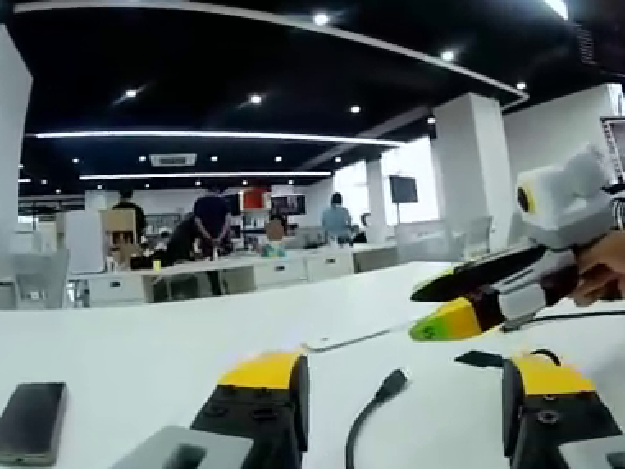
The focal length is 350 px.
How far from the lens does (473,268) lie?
0.938 ft

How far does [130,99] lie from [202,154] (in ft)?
7.555

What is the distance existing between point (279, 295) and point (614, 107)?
4.934 m

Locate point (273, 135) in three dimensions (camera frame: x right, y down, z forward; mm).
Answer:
(-676, -1565, 5429)

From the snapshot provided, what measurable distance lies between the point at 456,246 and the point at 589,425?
8.737ft

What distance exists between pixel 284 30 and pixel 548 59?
3.292 meters

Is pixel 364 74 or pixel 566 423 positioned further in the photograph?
pixel 364 74

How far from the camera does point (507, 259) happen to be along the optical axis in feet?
0.877

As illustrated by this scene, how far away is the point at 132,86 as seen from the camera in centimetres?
370.4

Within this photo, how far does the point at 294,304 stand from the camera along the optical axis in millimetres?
809

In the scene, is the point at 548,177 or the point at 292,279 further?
the point at 292,279

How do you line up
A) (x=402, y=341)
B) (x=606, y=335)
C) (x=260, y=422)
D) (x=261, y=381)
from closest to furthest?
(x=260, y=422)
(x=261, y=381)
(x=606, y=335)
(x=402, y=341)

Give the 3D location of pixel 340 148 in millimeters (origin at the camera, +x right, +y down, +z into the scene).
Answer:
(464, -1489, 5891)

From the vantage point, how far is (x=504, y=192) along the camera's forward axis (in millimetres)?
3972

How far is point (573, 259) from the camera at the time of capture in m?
0.196

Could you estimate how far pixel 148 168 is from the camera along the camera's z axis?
19.916 ft

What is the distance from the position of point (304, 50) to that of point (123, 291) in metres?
3.010

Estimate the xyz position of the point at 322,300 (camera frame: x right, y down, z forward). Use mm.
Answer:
(20, 157, 815)

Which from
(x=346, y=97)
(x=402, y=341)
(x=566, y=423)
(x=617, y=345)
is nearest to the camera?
(x=566, y=423)

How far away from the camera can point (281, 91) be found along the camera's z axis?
4384 millimetres

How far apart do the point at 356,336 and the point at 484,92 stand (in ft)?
16.674

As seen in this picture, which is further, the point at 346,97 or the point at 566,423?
the point at 346,97

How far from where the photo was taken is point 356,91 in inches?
175.62
